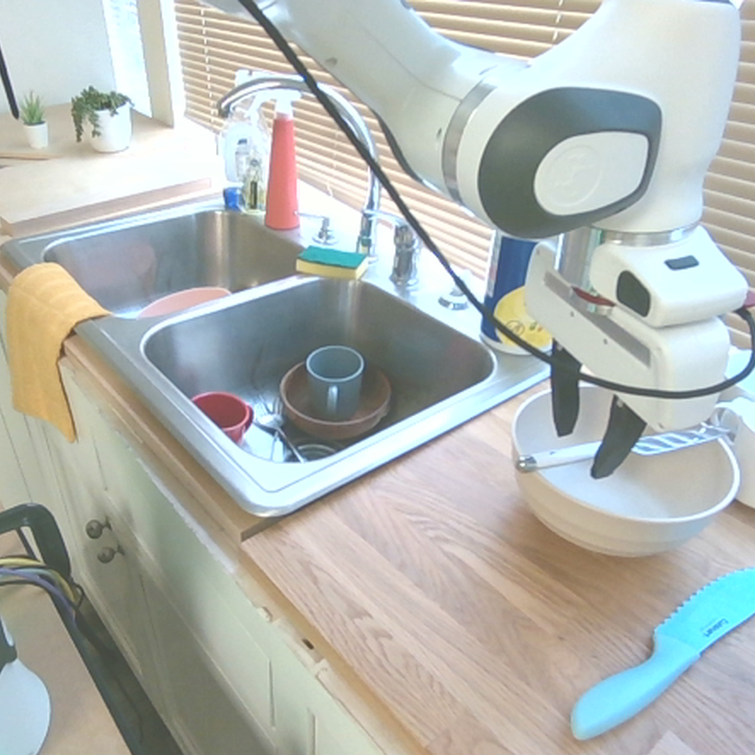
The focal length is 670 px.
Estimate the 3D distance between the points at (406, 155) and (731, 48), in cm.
19.4
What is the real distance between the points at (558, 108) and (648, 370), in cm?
19.1
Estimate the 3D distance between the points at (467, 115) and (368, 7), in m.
0.09
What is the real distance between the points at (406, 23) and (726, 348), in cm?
28.7
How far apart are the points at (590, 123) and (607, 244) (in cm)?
10.5
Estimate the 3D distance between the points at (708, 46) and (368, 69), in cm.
19.1
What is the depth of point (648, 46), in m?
0.36
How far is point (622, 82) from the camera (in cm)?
36.7
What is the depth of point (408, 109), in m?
0.45
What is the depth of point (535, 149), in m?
0.36
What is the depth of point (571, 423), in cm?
60.8
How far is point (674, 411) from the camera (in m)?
0.43
